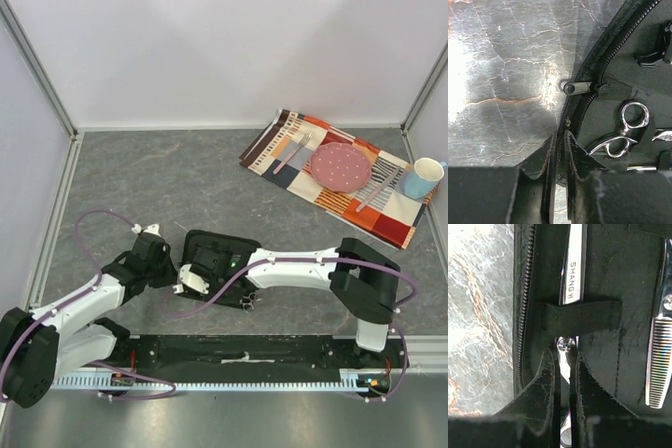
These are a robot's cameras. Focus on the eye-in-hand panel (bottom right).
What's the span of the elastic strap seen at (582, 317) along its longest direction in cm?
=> roughly 3.7 cm
